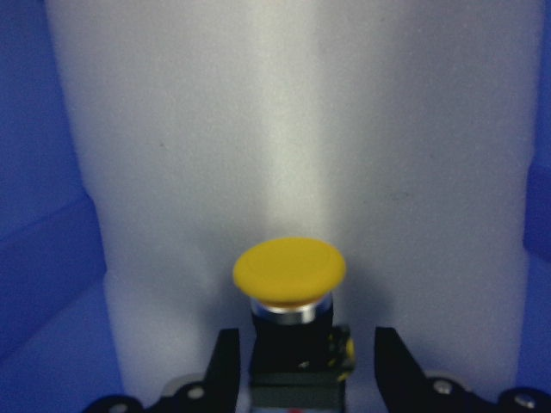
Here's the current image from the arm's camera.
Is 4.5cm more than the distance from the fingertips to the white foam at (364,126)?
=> no
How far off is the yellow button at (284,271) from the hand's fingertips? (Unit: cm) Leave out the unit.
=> 4.2
